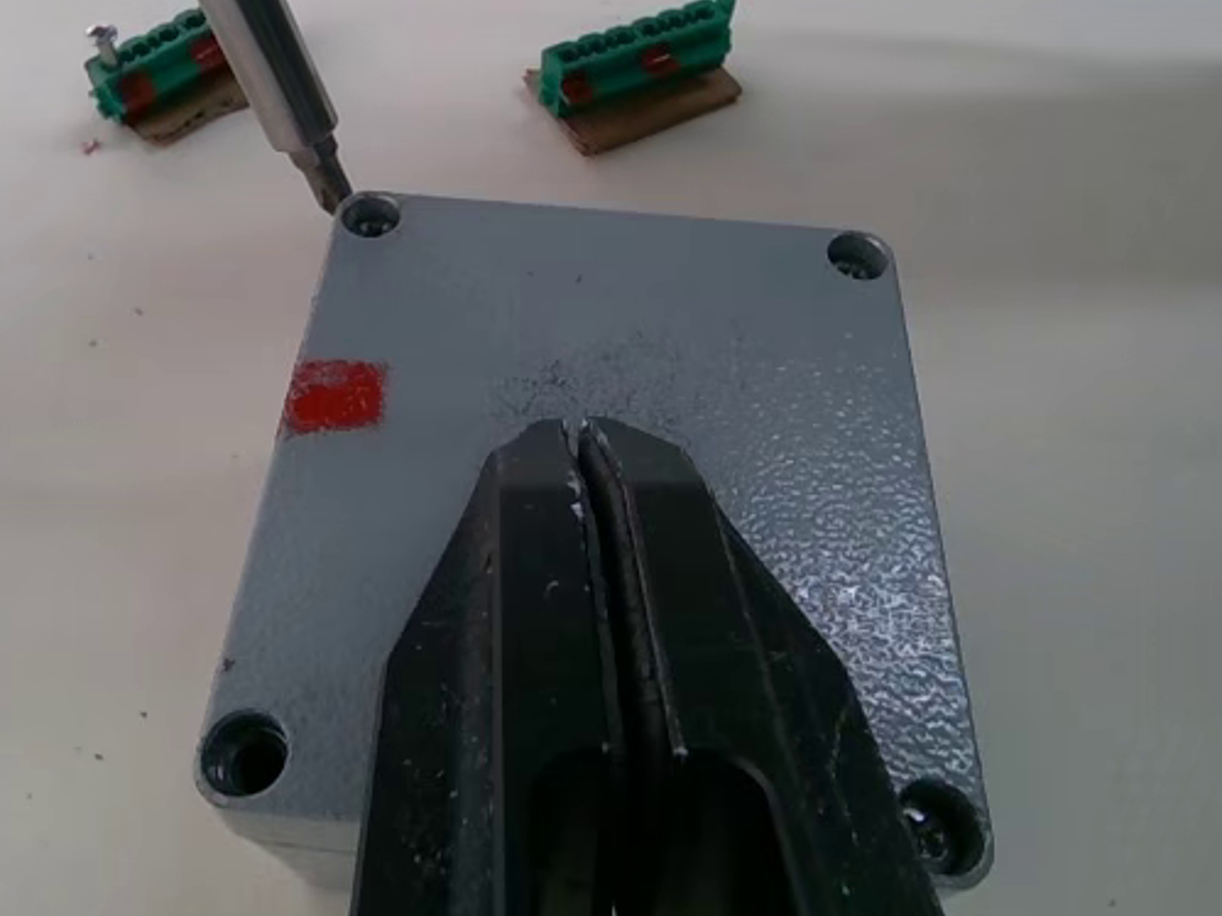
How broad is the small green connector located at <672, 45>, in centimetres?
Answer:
1.3 centimetres
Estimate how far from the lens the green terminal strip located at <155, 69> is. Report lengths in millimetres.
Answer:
189 millimetres, roughly.
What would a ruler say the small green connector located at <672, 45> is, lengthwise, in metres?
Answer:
close to 0.041 metres
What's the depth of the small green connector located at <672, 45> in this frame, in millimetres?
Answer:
About 194 millimetres.
